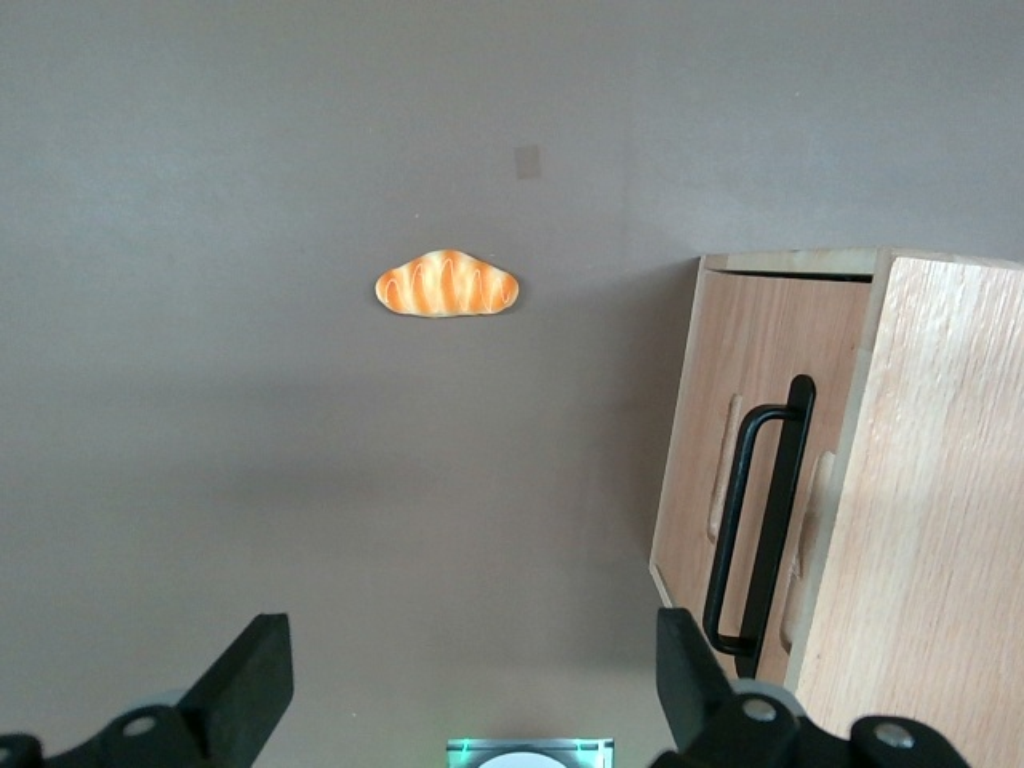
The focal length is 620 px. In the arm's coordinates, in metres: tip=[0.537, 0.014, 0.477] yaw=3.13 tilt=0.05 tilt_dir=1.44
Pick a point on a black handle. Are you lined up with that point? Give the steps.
Black handle: at (794, 415)
Spot straight below the gripper: (504, 344)
Gap right in the image ≈ 0.178 m
Gap up in the image ≈ -0.009 m
Image right, in the arm's axes = (cos(yaw), sin(yaw)) = (cos(3.13), sin(3.13)) = (-1.000, 0.012)
Image up, in the arm's axes = (-sin(yaw), cos(yaw)) = (-0.012, -1.000)
Move = gap right × image right + gap up × image up = 0.178 × (-1.000, 0.012) + (-0.009) × (-0.012, -1.000) = (-0.178, 0.011) m
Target = tip + move = (0.537, 0.014) + (-0.178, 0.011) = (0.359, 0.025) m
Distance to move = √((-0.178)² + 0.011²) = 0.178 m
Lined up (within 0.02 m)? 0.178 ≥ 0.02, so no
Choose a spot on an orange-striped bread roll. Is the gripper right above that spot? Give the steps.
Orange-striped bread roll: at (445, 284)
Spot straight below the gripper: (504, 344)
Gap right in the image ≈ -0.054 m
Gap up in the image ≈ 0.062 m
Image right, in the arm's axes = (cos(yaw), sin(yaw)) = (cos(3.13), sin(3.13)) = (-1.000, 0.012)
Image up, in the arm's axes = (-sin(yaw), cos(yaw)) = (-0.012, -1.000)
Move = gap right × image right + gap up × image up = -0.054 × (-1.000, 0.012) + 0.062 × (-0.012, -1.000) = (0.053, -0.063) m
Target = tip + move = (0.537, 0.014) + (0.053, -0.063) = (0.590, -0.049) m
Distance to move = √(0.053² + (-0.063)²) = 0.082 m
Lined up (within 0.02 m)? 0.082 ≥ 0.02, so no
